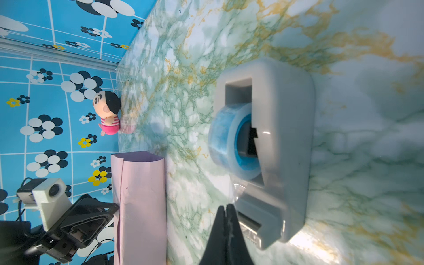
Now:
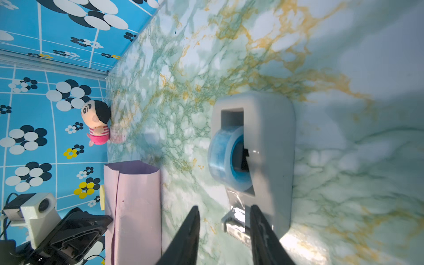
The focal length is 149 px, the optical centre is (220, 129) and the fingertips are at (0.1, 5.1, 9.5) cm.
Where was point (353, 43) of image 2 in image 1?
out of view
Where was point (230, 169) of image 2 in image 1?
[234, 154]
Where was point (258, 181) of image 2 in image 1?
[268, 168]
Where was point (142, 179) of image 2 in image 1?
[145, 166]
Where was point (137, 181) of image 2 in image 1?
[140, 168]
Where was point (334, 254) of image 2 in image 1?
[360, 259]
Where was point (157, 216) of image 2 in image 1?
[162, 205]
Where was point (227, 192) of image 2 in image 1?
[232, 182]
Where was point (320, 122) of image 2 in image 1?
[348, 98]
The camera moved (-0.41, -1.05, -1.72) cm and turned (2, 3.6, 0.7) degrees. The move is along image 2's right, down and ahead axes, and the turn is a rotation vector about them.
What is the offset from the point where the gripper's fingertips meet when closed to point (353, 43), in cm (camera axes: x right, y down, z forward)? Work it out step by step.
In image 1: out of view, so can't triangulate
Depth ≈ 10.0 cm
Right of the camera ≈ 9.0 cm
Down from the camera ≈ -5.5 cm
From the fingertips = (right, down, depth) − fingertips = (9.0, -5.5, 10.0) − (0.1, 5.1, 9.5) = (8.9, -10.6, 0.5) cm
Between the fingers? no
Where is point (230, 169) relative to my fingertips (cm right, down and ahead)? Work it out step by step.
In image 1: (234, 154)
Lens distortion: small, but non-square pixels can throw off triangulation
Depth ≈ 10.2 cm
Right of the camera ≈ 0.7 cm
Down from the camera ≈ 2.5 cm
From the fingertips = (right, down, depth) − fingertips = (0.7, 2.5, 10.2) − (0.1, 5.1, 9.5) = (0.6, -2.6, 0.7) cm
Between the fingers? no
